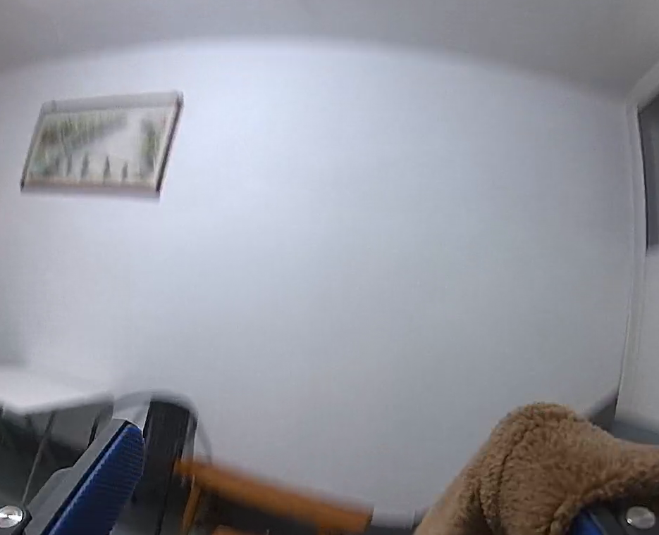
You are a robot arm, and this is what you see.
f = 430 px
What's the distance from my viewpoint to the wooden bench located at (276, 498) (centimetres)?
178.6 cm
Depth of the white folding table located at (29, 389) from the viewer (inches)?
72.1 in
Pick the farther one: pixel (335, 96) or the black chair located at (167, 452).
pixel (335, 96)
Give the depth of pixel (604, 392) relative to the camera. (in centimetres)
213.9 cm
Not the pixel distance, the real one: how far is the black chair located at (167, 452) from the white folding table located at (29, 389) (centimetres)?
83.3 cm
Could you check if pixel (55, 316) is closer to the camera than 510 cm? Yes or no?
yes
